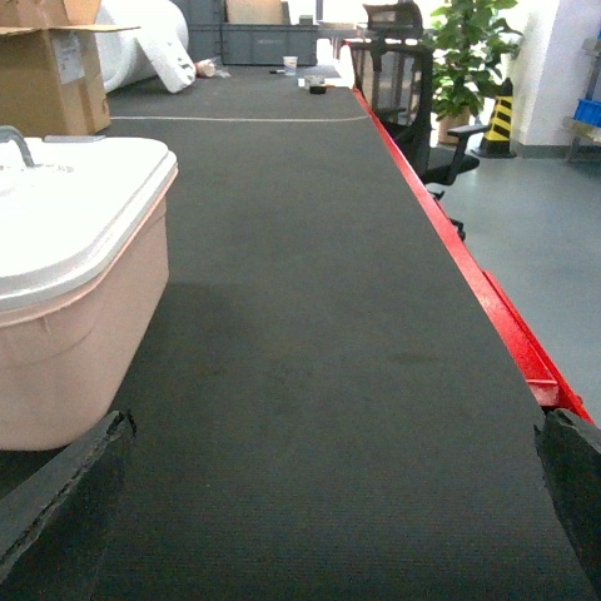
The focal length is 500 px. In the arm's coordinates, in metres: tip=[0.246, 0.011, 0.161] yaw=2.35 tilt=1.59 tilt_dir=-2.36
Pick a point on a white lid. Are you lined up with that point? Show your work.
White lid: at (48, 224)
Spot straight below the gripper: below the image
Gap right in the image ≈ -0.170 m
Gap up in the image ≈ 0.235 m
Image right, in the arm's axes = (cos(yaw), sin(yaw)) = (cos(2.35), sin(2.35)) = (-0.703, 0.711)
Image up, in the arm's axes = (-sin(yaw), cos(yaw)) = (-0.711, -0.703)
Move = gap right · image right + gap up · image up = -0.170 · (-0.703, 0.711) + 0.235 · (-0.711, -0.703) = (-0.048, -0.286) m
New position = tip + move = (0.246, 0.011) + (-0.048, -0.286) = (0.198, -0.275) m
Length of the move = √((-0.048)² + (-0.286)²) = 0.290 m
Lined up (within 0.02 m)? 0.290 ≥ 0.02, so no
